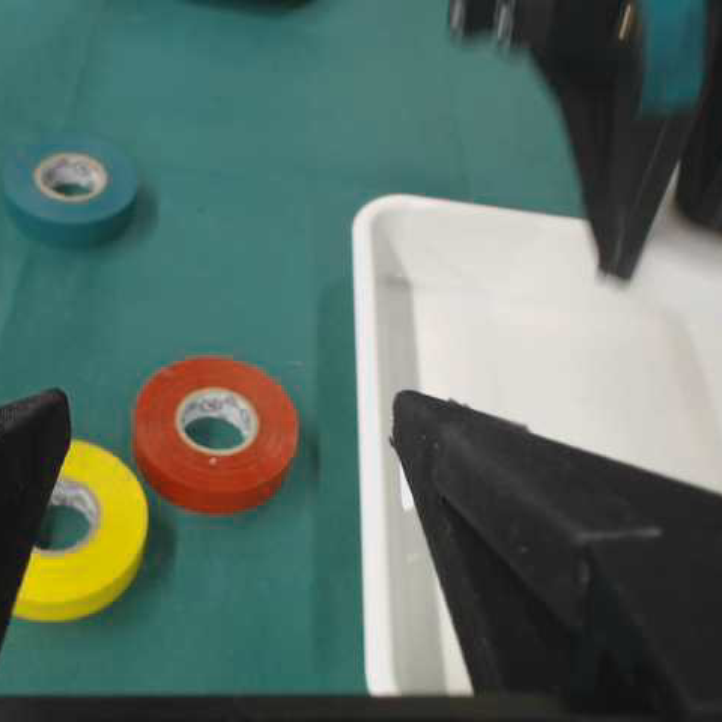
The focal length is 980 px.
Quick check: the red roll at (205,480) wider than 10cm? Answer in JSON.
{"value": false}
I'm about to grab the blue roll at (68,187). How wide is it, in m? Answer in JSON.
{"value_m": 0.066}
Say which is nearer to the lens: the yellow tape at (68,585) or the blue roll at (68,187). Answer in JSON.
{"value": "yellow tape"}
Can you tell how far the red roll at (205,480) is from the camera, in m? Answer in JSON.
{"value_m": 0.403}
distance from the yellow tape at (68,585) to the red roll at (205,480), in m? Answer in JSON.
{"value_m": 0.072}
